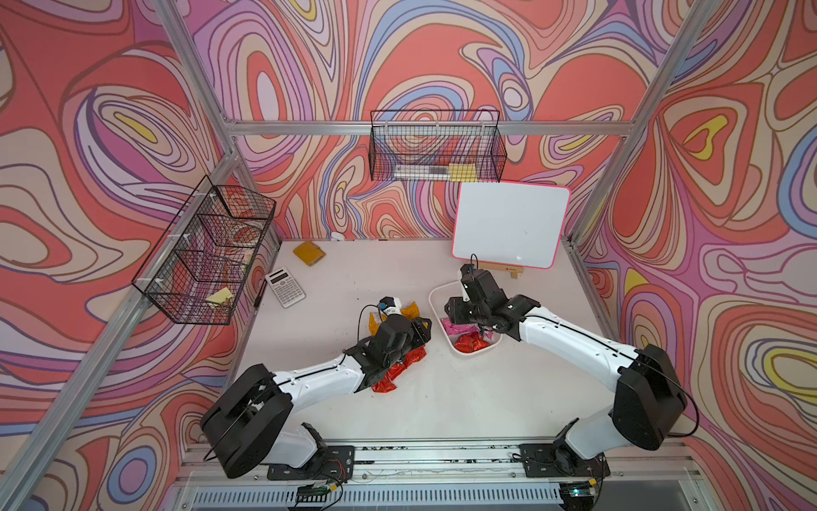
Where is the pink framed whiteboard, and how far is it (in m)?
(510, 224), 1.027 m
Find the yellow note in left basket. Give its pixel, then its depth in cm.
(223, 296), 72.5 cm
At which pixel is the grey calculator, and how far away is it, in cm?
(284, 285), 106.9 cm
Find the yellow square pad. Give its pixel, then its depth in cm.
(310, 253), 118.0 cm
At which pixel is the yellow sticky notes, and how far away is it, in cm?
(460, 172), 83.6 cm
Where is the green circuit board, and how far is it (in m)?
(315, 492), 0.715 m
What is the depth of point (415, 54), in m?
0.797
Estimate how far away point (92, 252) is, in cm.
54.7
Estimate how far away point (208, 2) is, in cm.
70.7
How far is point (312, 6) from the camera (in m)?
0.724
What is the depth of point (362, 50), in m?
0.792
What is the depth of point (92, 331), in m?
0.556
